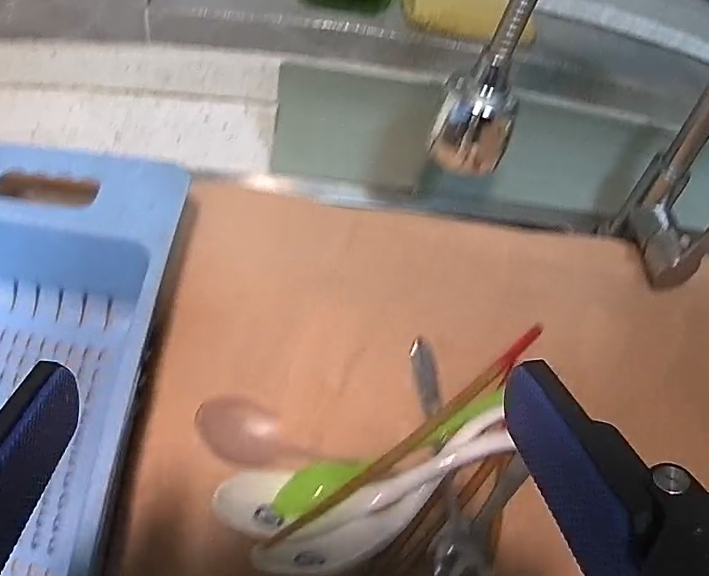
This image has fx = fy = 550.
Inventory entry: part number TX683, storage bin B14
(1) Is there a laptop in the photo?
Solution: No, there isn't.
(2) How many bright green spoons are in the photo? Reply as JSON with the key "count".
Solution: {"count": 1}
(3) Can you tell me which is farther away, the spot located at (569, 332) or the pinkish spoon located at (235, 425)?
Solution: the spot located at (569, 332)
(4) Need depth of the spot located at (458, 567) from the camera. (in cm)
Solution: 25.5 centimetres
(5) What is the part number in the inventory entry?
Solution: The part number is TX683.
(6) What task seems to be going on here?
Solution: Sorting or picking up utensils
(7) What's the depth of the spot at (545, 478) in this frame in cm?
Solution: 9.7 centimetres
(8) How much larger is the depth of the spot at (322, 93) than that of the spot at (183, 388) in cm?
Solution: 8.3 centimetres
